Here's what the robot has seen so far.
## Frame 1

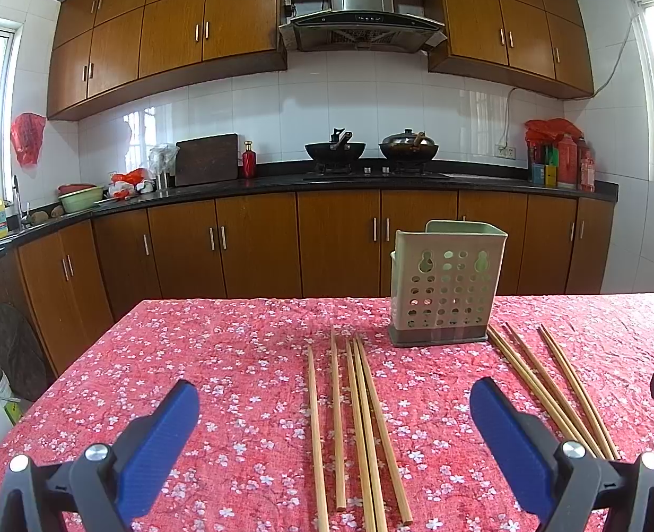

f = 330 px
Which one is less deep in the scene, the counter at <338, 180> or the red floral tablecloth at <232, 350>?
red floral tablecloth
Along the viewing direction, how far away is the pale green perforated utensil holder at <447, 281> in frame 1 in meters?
0.35
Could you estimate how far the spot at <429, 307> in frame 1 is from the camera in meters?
0.36
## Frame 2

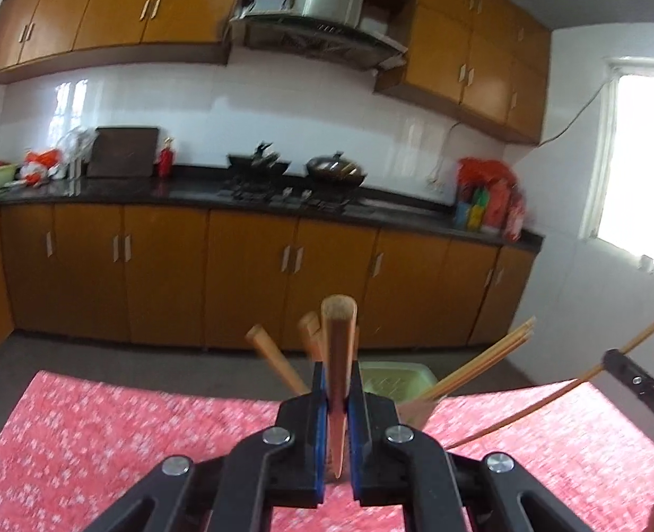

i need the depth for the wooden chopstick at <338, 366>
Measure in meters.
0.09
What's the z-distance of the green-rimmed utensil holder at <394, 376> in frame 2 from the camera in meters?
0.35
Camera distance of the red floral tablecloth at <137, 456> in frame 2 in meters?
0.29
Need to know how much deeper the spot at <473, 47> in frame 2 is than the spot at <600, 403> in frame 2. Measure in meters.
0.90
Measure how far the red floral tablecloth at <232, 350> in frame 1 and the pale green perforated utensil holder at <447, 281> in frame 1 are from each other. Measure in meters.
0.27
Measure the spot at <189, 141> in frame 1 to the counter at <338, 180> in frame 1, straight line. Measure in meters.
1.05
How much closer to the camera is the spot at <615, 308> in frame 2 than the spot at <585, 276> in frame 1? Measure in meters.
0.33
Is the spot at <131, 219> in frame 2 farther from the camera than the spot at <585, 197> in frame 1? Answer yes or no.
No
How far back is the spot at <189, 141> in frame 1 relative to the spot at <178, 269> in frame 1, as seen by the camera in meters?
0.29
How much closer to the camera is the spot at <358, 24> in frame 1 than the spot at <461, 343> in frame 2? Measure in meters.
0.59
